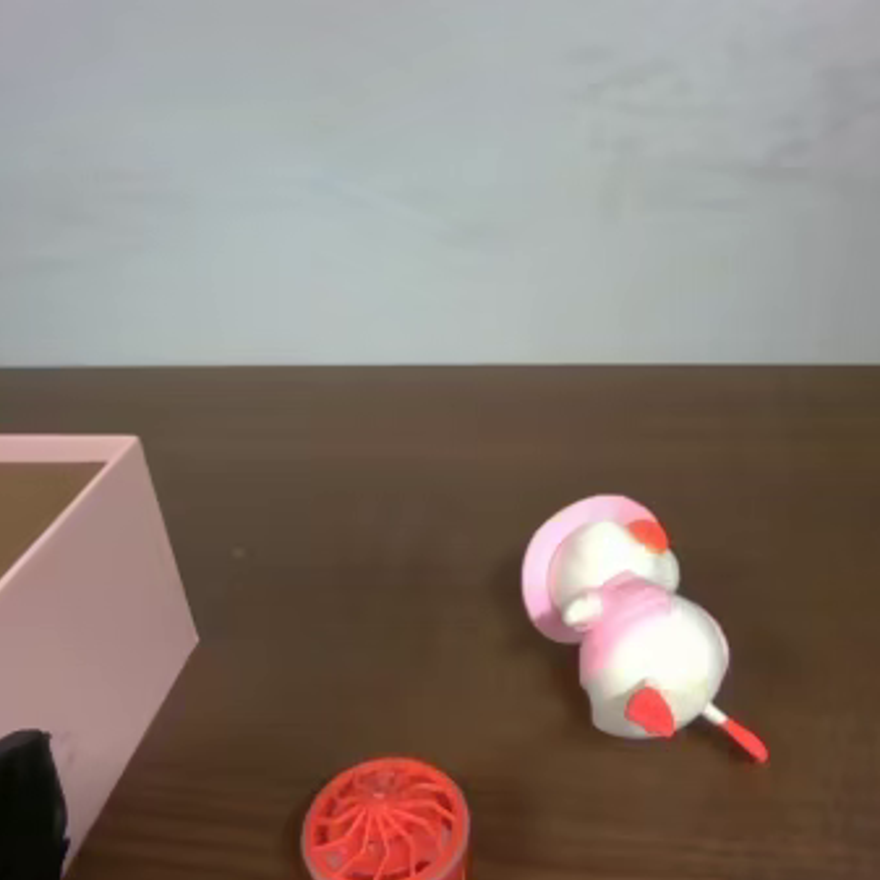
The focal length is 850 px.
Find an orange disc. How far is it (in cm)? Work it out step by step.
Pixel: (387, 836)
Edges: (301, 848), (468, 848)
Apparent size = 468 - 301 = 167 px
Actual size: about 5.1 cm
Depth = focal length * actual size / apparent size = 850 * 5.1 / 167 = 26.0 cm
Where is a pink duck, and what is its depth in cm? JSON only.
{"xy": [622, 628], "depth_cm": 30.2}
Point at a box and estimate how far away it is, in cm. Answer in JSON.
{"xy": [9, 651], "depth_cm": 25.3}
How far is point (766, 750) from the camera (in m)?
0.31
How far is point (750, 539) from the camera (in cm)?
42.4
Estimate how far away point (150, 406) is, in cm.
60.4
